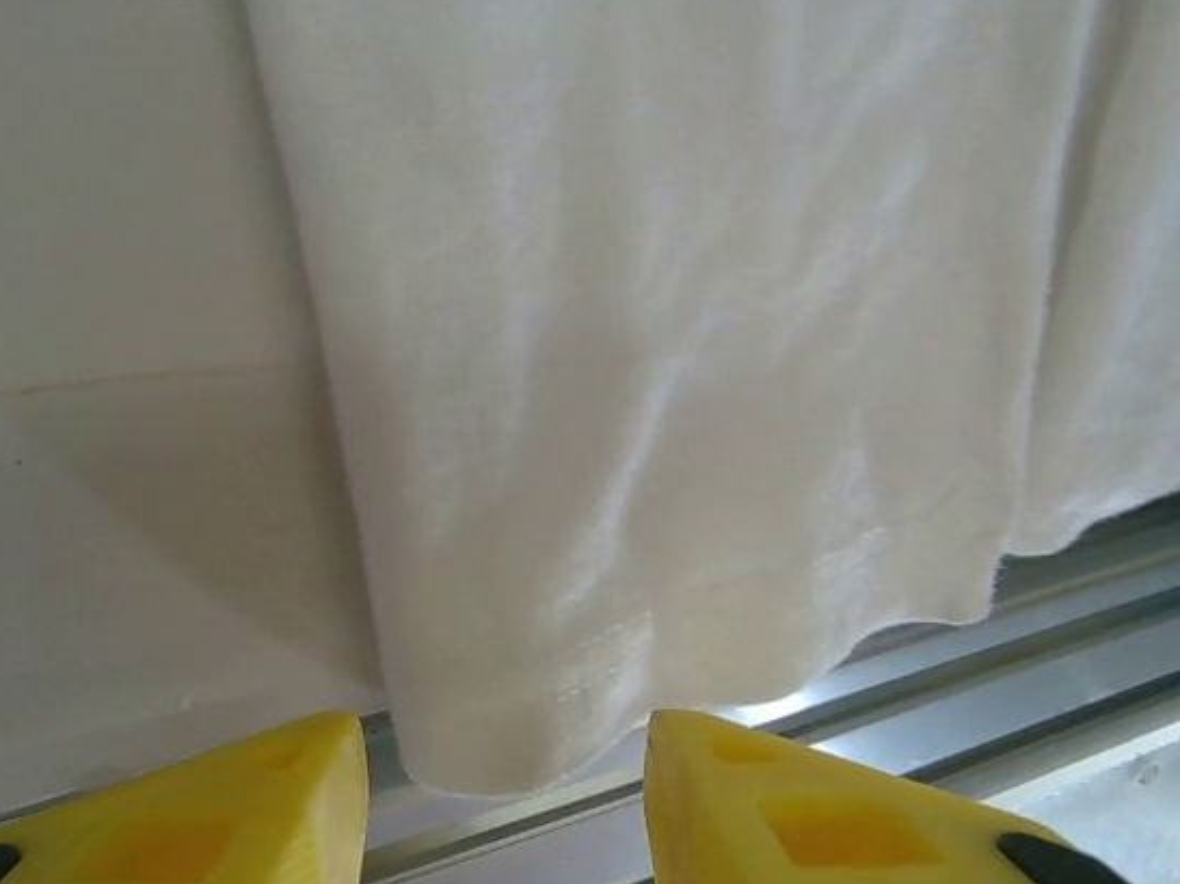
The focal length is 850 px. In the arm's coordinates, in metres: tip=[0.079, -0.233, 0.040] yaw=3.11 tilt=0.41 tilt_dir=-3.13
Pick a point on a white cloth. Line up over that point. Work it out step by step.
White cloth: at (511, 720)
Going straight down, the gripper lands at: (426, 620)
Gap right in the image ≈ 0.010 m
Gap up in the image ≈ -0.016 m
Image right, in the arm's axes = (cos(yaw), sin(yaw)) = (cos(3.11), sin(3.11)) = (-1.000, 0.032)
Image up, in the arm's axes = (-sin(yaw), cos(yaw)) = (-0.032, -1.000)
Move = gap right × image right + gap up × image up = 0.010 × (-1.000, 0.032) + (-0.016) × (-0.032, -1.000) = (-0.009, 0.016) m
Target = tip + move = (0.079, -0.233) + (-0.009, 0.016) = (0.070, -0.217) m
Length of the move = √((-0.009)² + 0.016²) = 0.018 m
Already lined up (within 0.02 m)? 0.018 < 0.02, so yes
